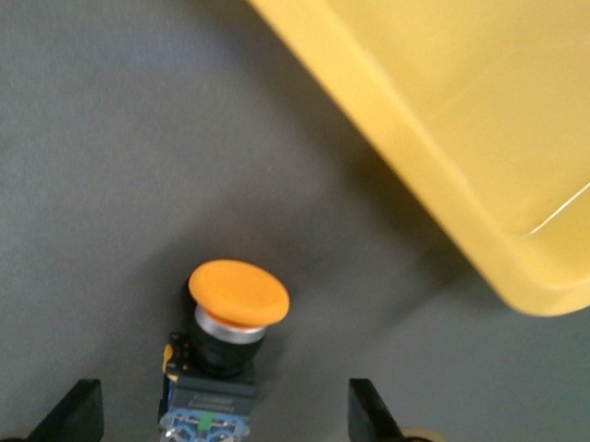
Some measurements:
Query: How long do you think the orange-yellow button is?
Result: 3.9 centimetres
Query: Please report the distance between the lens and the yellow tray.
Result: 16.0 centimetres
